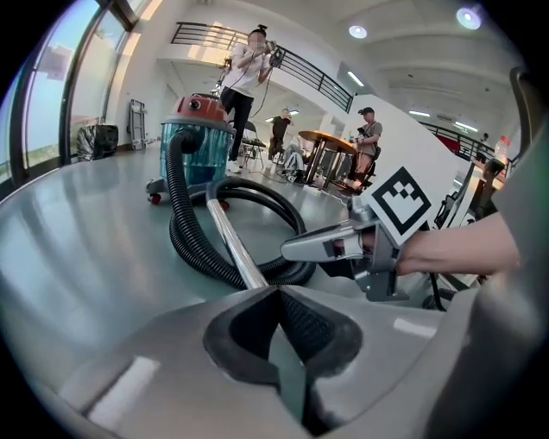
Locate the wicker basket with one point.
Not in frame.
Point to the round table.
<327, 139>
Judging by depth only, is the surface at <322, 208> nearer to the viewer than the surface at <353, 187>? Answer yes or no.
Yes.
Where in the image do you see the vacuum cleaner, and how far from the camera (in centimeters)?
<195, 141>, 35.1 cm
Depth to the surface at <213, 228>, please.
39.7 cm.
